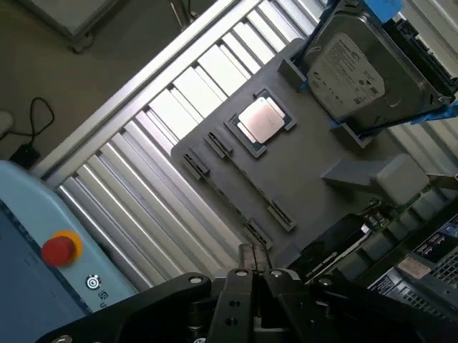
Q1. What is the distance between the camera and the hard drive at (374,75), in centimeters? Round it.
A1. 21 centimeters

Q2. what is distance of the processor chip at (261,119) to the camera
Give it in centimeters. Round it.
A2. 32 centimeters

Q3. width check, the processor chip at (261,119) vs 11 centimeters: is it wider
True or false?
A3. false

